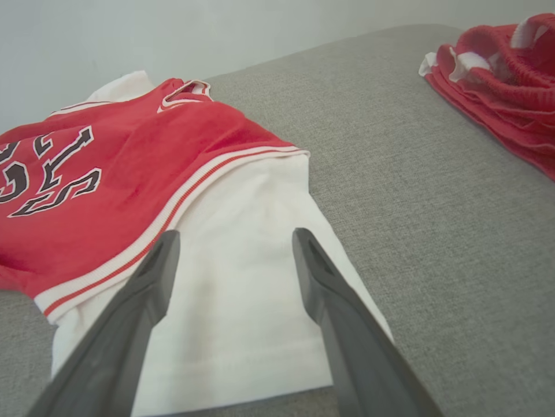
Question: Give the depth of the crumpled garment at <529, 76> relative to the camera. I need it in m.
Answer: I'd estimate 0.178 meters.

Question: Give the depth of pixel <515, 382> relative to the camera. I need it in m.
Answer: I'd estimate 0.097 meters.

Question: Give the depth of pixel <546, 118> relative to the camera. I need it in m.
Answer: I'd estimate 0.157 meters.

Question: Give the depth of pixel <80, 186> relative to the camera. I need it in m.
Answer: I'd estimate 0.186 meters.

